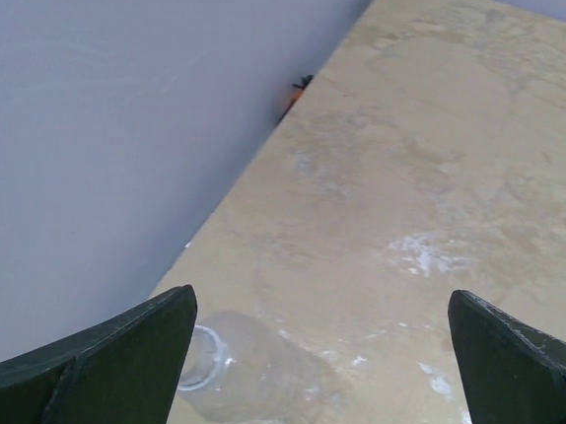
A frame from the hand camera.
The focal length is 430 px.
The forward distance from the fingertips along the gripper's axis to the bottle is 0.6 inches.
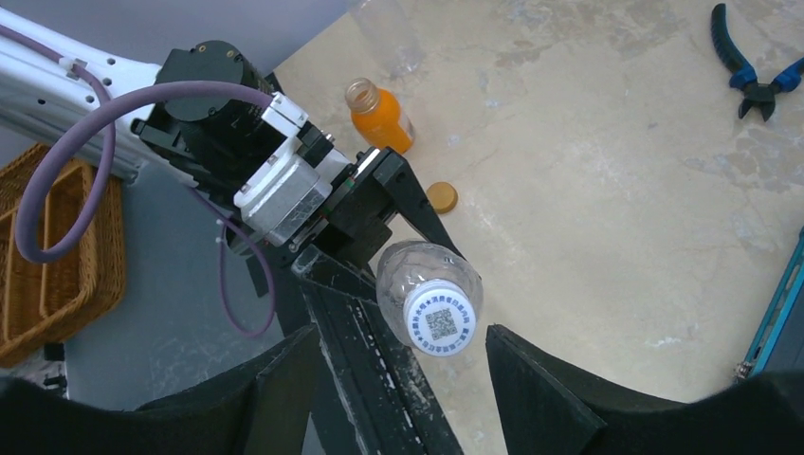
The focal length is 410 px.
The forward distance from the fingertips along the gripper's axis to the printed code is 0.7 inches.
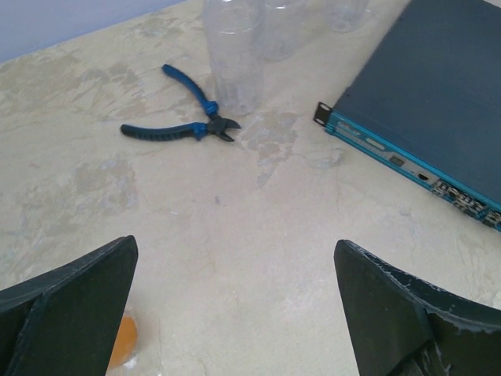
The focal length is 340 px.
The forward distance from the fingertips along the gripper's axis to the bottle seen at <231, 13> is 9.8 inches.
